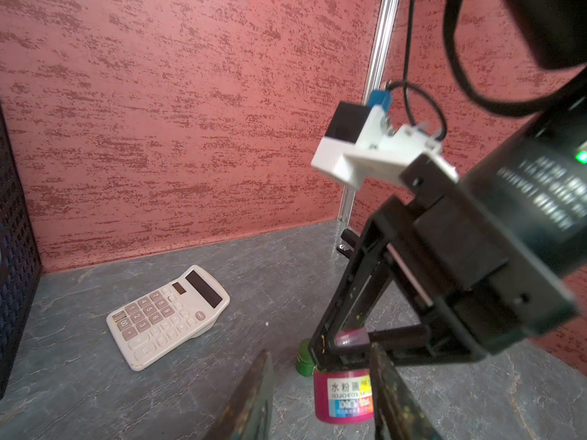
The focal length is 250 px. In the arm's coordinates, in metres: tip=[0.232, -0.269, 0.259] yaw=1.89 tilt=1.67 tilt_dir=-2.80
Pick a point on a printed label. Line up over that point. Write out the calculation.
Printed label: at (351, 390)
Spot straight below the gripper: below the picture
Gap right in the picture ≈ 0.020 m
Gap up in the picture ≈ 0.011 m
Picture right, in the arm's axes = (cos(yaw), sin(yaw)) = (cos(1.89), sin(1.89)) = (-0.314, 0.949)
Picture up, in the arm's axes = (-sin(yaw), cos(yaw)) = (-0.949, -0.314)
Move = gap right × picture right + gap up × picture up = 0.020 × (-0.314, 0.949) + 0.011 × (-0.949, -0.314) = (-0.017, 0.016) m
Target = tip + move = (0.232, -0.269) + (-0.017, 0.016) = (0.215, -0.253) m
Distance to move = √((-0.017)² + 0.016²) = 0.023 m
Lined up before moving (within 0.02 m)? 0.023 ≥ 0.02, so no
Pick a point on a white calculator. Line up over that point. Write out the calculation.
White calculator: at (172, 315)
Spot straight below the gripper: below the picture
Gap right in the picture ≈ -0.188 m
Gap up in the picture ≈ 0.233 m
Picture right, in the arm's axes = (cos(yaw), sin(yaw)) = (cos(1.89), sin(1.89)) = (-0.314, 0.949)
Picture up, in the arm's axes = (-sin(yaw), cos(yaw)) = (-0.949, -0.314)
Move = gap right × picture right + gap up × picture up = -0.188 × (-0.314, 0.949) + 0.233 × (-0.949, -0.314) = (-0.162, -0.252) m
Target = tip + move = (0.232, -0.269) + (-0.162, -0.252) = (0.070, -0.521) m
Distance to move = √((-0.162)² + (-0.252)²) = 0.300 m
Lined up before moving (within 0.02 m)? 0.300 ≥ 0.02, so no
